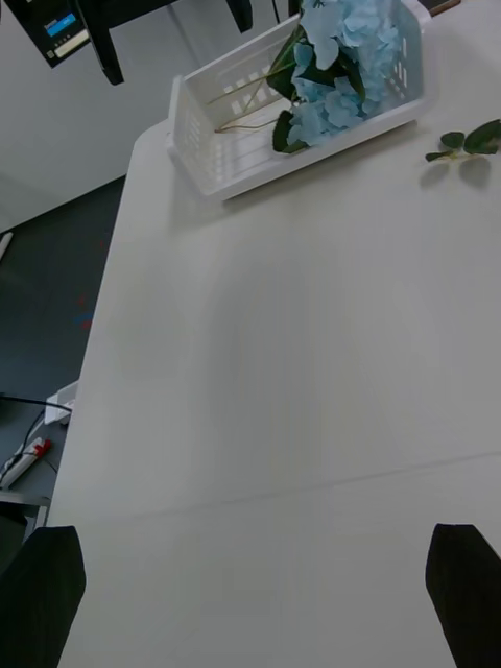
What's the camera depth reading for the blue flowers located at (x=338, y=63) in m? Number only. 0.513
Is it the case that the spot at pixel (x=210, y=79) is closer to the camera than the spot at pixel (x=180, y=389)? no
From the blue flowers located at (x=338, y=63), how far is the spot at pixel (x=210, y=79) in m? Number only. 0.295
Camera-to-spot at pixel (x=166, y=522) range in m? Number only. 0.397
Estimate the distance between the camera and the spot at pixel (x=158, y=98). [m] Number only. 2.197
how far the spot at pixel (x=310, y=200) from the spot at pixel (x=158, y=98)
[m] Number only. 2.038
Looking at this photo, what's the depth of the spot at pixel (x=310, y=200) in m? Number only. 0.571
